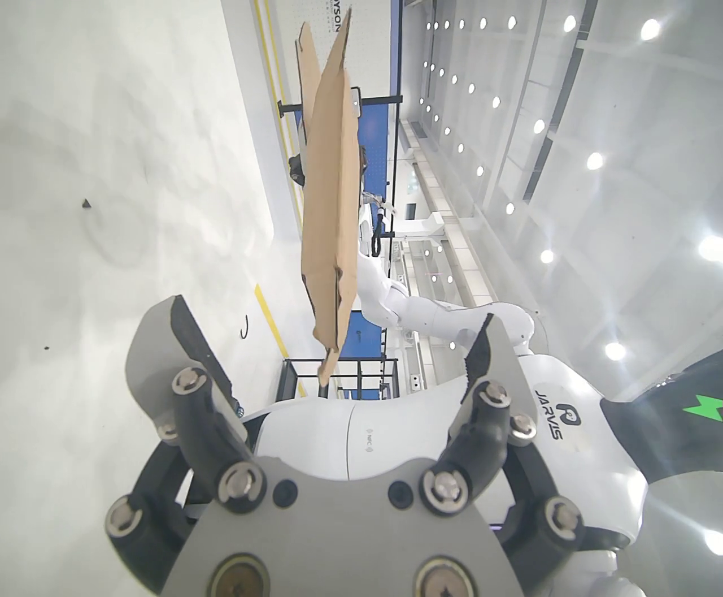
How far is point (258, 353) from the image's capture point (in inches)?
79.71

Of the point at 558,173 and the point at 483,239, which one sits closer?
the point at 558,173

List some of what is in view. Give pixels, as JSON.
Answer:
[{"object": "carton", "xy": [330, 185]}]

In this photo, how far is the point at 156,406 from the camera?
79 millimetres

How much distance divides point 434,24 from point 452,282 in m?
5.724

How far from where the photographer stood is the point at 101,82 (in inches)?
8.34

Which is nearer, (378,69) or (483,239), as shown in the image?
(378,69)

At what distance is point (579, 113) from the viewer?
11.654 feet

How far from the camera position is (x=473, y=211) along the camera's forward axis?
5903 mm

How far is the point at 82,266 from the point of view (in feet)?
0.678

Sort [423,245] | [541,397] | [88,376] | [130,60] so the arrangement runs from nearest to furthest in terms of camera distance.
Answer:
[88,376]
[130,60]
[541,397]
[423,245]

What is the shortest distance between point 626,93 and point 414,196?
385.4 cm

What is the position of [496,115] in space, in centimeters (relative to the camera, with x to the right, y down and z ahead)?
(281.4, -351.4, 483.5)

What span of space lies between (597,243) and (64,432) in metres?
5.164

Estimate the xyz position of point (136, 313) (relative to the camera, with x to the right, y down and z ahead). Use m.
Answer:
(-0.209, 0.010, 0.264)

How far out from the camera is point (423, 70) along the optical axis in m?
6.236

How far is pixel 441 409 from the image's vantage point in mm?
464

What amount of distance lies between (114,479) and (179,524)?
26.0 cm
